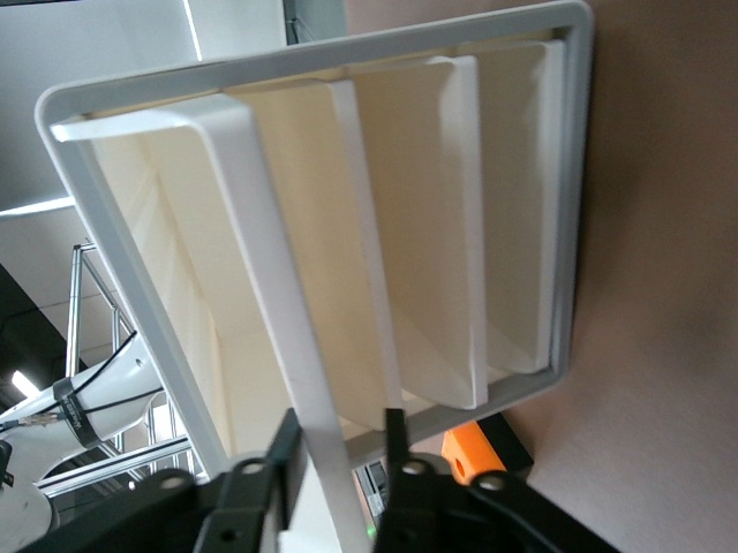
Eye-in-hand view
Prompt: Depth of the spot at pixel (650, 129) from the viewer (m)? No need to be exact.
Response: 0.25 m.

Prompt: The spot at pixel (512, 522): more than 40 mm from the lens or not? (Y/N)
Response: Y.

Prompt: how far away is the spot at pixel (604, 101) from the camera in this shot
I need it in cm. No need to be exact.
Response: 27 cm.

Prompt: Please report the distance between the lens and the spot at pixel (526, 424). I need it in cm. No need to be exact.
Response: 46 cm.

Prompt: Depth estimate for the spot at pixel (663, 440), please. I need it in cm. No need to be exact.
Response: 30 cm.

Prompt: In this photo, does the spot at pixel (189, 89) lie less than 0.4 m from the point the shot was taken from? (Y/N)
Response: Y.

